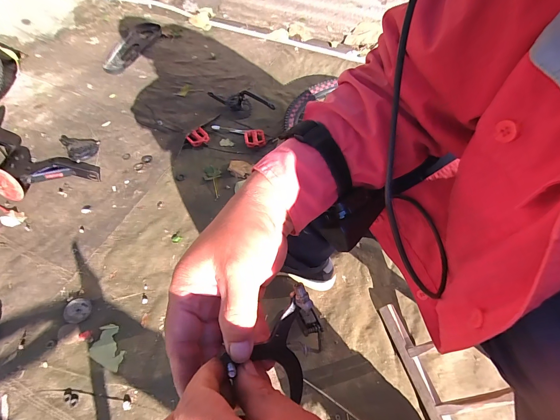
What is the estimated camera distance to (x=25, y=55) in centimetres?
127.3

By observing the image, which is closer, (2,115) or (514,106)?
(514,106)

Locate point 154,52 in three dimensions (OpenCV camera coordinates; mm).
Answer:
(-627, -790, 1420)

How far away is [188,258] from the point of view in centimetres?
20.5

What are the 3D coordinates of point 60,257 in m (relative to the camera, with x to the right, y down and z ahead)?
(-0.589, 0.128, 0.759)

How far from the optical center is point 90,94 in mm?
1182

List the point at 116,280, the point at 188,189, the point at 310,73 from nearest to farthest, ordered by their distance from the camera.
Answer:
the point at 116,280, the point at 188,189, the point at 310,73

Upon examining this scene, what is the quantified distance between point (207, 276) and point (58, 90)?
143.1cm

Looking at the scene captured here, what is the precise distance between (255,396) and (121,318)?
0.642 m

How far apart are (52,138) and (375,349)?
125.1cm

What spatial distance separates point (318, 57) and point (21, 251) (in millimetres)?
1338

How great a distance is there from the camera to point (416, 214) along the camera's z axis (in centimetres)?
32.6

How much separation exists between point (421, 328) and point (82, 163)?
1128mm

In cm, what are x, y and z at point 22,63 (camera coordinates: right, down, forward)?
(-113.5, -64.4, 125.1)

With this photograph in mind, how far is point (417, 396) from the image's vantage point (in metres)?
0.603

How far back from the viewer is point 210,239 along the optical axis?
206mm

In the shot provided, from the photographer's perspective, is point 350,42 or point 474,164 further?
point 350,42

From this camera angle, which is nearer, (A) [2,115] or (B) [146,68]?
(A) [2,115]

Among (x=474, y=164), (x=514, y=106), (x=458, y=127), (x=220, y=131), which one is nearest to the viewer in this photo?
(x=514, y=106)

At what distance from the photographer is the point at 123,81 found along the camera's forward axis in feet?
4.145

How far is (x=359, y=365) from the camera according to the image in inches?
24.94

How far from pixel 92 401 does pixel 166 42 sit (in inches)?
60.26

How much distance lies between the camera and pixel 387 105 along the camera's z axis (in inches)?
9.43
